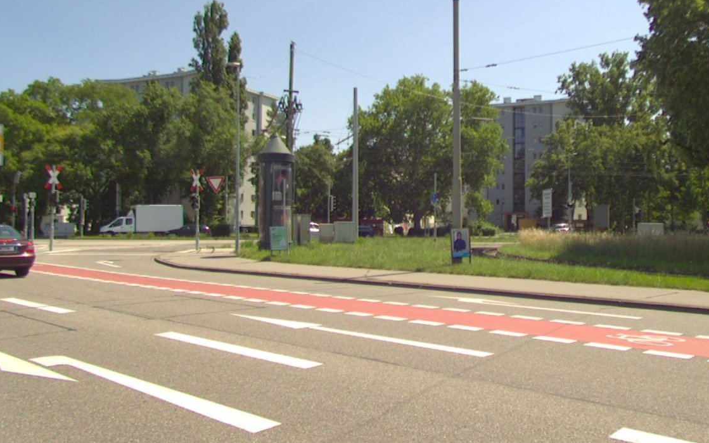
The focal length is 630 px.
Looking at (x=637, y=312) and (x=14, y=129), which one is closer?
(x=637, y=312)

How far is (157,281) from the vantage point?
1766cm

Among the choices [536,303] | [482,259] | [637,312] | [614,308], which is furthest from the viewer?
[482,259]

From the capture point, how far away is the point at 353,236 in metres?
35.0

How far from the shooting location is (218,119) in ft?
237

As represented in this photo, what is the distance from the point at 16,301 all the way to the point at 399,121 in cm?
6617

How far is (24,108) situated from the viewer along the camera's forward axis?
245ft

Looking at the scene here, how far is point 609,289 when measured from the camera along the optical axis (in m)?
13.7

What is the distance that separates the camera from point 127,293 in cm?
1385

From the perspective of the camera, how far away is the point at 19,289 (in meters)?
14.9

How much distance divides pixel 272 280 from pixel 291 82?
18046mm

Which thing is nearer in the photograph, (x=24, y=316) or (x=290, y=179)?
(x=24, y=316)

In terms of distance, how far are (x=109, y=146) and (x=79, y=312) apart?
198ft

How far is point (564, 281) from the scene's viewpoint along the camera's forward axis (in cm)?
1542

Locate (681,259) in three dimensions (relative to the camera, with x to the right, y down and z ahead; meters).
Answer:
(10.34, 1.18, 19.43)

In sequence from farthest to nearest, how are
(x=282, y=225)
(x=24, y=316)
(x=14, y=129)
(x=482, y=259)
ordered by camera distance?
1. (x=14, y=129)
2. (x=282, y=225)
3. (x=482, y=259)
4. (x=24, y=316)

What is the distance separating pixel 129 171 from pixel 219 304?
205 ft

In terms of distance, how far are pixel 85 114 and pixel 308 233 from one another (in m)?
52.4

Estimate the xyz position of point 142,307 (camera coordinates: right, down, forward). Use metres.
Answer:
(-3.58, 1.42, 11.05)

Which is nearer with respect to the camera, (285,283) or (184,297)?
(184,297)

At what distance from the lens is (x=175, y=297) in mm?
12993

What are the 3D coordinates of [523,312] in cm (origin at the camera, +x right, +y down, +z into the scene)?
(297, 154, 1097)

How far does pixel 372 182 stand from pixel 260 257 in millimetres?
54052
